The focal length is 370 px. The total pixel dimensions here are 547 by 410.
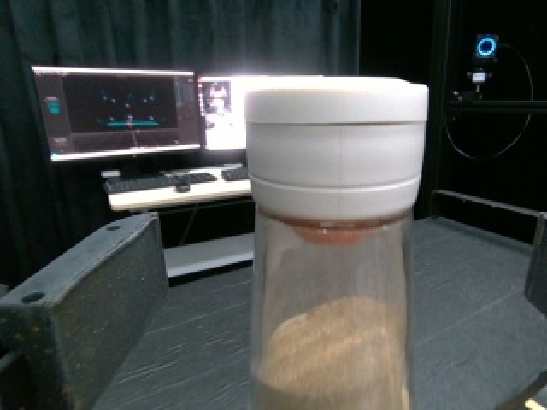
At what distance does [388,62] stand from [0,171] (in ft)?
5.406

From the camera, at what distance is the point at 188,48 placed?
180.1 cm

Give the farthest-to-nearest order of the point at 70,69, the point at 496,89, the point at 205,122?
1. the point at 205,122
2. the point at 70,69
3. the point at 496,89

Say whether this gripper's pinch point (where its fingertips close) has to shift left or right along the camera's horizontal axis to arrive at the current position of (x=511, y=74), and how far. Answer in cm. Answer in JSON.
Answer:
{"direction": "right", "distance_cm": 74.8}

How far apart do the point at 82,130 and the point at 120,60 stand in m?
0.450

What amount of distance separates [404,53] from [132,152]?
1.162 metres

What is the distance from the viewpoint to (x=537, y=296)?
0.086 m

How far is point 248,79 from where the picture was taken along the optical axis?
5.691ft

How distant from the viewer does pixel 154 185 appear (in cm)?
145.0

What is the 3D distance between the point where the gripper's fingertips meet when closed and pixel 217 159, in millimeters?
1765

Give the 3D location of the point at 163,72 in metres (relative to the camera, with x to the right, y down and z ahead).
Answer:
(-0.454, -0.552, 1.589)

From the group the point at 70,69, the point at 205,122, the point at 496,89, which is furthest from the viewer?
the point at 205,122

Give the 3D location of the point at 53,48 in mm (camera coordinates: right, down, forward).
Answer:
(-930, -667, 1665)

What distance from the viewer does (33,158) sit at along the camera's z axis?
1.660 metres

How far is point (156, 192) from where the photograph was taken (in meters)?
1.382

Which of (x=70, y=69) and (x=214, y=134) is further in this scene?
(x=214, y=134)

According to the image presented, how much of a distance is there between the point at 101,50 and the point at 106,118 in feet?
1.329

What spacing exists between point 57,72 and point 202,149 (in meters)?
0.600

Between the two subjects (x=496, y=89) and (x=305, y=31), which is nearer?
(x=496, y=89)

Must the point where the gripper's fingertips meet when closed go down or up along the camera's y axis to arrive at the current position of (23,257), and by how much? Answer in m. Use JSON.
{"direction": "down", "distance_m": 0.220}

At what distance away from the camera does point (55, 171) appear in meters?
1.698

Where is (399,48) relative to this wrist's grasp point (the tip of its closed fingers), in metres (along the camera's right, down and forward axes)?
(0.476, -0.625, 1.308)

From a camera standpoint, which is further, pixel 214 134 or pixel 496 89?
pixel 214 134

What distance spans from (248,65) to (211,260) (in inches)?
39.53

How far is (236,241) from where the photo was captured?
1.785 metres

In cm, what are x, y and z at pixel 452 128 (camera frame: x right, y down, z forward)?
(65.7, -28.0, 130.7)

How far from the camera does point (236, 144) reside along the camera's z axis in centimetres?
177.2
